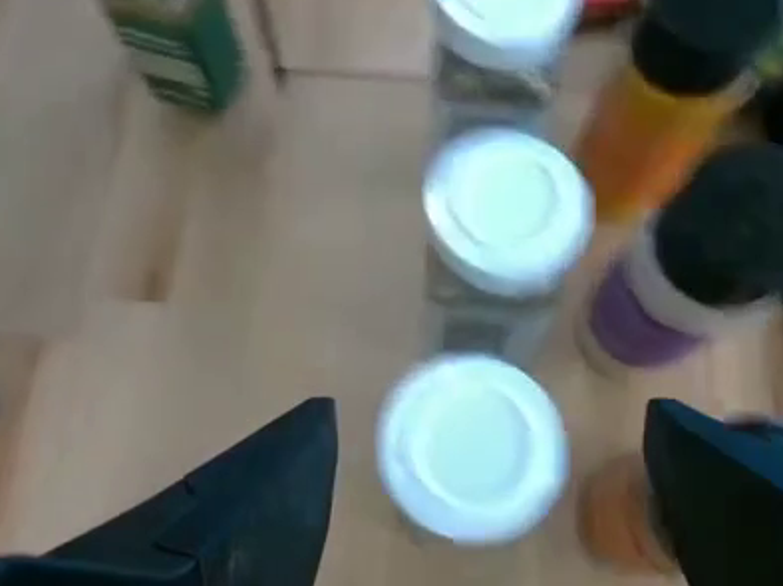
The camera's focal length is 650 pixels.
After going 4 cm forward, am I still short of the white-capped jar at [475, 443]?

no

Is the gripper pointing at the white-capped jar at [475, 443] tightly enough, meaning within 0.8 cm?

no

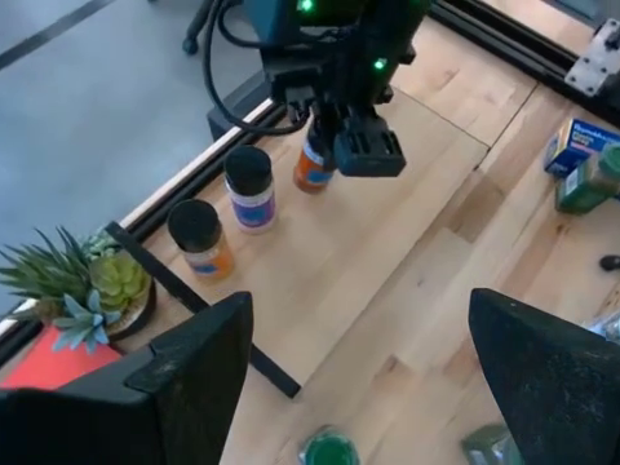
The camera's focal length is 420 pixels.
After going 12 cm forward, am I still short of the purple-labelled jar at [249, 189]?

yes

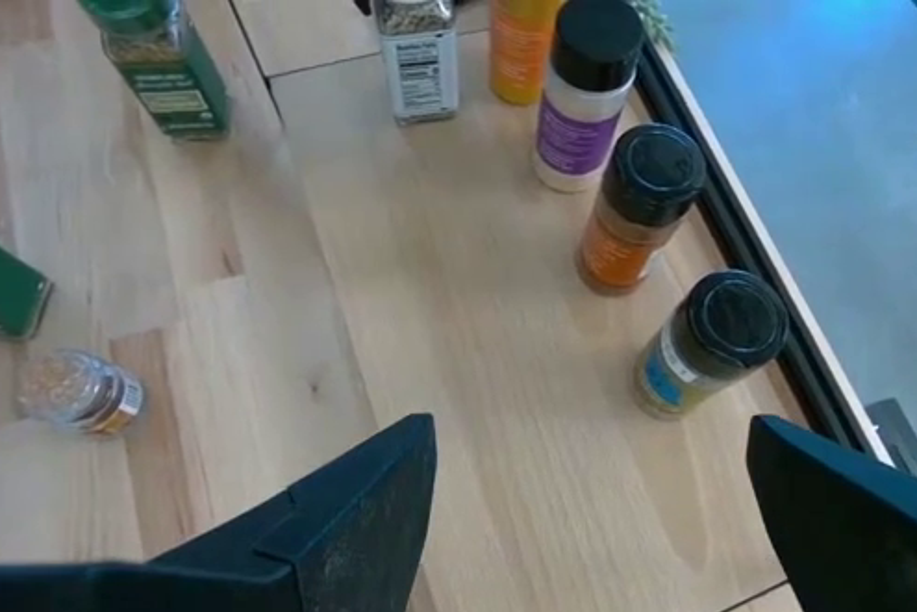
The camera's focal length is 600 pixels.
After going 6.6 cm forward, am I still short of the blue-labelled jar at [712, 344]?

yes

